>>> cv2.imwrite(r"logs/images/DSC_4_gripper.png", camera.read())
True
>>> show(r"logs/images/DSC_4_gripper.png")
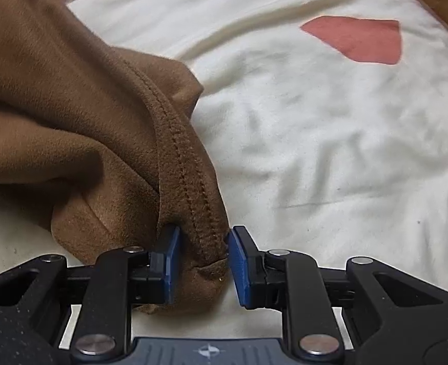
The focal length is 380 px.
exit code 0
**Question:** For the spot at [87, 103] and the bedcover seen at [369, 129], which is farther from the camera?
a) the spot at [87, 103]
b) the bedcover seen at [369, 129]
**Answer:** b

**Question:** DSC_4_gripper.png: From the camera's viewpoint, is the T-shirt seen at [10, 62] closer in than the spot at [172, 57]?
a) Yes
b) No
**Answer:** a

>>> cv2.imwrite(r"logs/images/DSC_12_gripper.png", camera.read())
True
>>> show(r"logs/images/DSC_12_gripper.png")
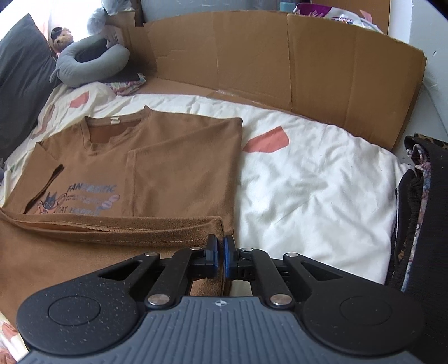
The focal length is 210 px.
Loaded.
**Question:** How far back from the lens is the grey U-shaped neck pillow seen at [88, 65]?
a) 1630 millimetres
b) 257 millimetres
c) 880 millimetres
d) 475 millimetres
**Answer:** d

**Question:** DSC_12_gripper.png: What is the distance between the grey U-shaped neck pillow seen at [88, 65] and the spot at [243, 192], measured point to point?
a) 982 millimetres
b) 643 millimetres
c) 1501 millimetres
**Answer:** b

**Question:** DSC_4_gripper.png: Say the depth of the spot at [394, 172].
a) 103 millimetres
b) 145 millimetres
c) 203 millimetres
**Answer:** c

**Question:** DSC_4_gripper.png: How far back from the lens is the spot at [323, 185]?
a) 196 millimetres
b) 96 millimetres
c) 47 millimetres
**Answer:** a

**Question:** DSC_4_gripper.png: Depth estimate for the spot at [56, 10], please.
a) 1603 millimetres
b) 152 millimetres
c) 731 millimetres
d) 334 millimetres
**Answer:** b

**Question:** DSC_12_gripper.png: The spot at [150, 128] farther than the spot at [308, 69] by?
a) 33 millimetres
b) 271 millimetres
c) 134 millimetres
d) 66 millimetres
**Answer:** d

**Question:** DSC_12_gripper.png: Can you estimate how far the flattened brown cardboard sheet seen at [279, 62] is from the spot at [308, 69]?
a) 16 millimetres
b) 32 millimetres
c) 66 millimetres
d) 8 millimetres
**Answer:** c

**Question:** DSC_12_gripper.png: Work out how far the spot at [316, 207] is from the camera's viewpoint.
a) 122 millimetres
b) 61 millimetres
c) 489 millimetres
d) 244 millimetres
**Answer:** d

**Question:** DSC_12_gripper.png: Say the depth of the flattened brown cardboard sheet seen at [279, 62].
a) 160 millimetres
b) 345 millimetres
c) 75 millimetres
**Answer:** b

